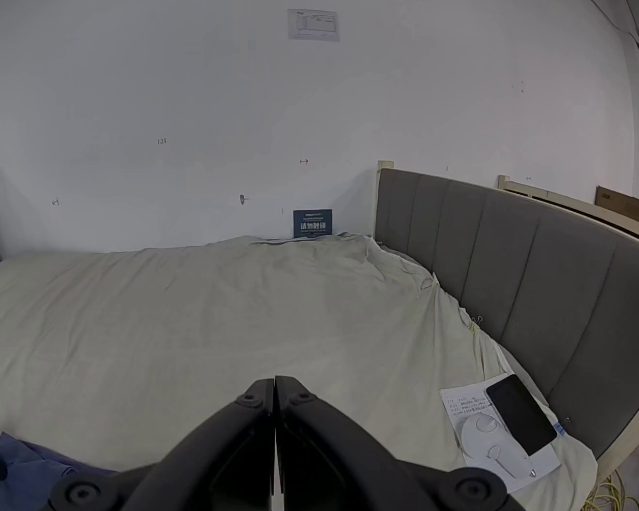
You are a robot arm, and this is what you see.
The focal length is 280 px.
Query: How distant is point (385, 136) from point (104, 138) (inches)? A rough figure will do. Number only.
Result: 51
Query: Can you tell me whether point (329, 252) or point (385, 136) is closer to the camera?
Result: point (329, 252)
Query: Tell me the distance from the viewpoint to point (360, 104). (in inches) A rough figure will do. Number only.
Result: 44
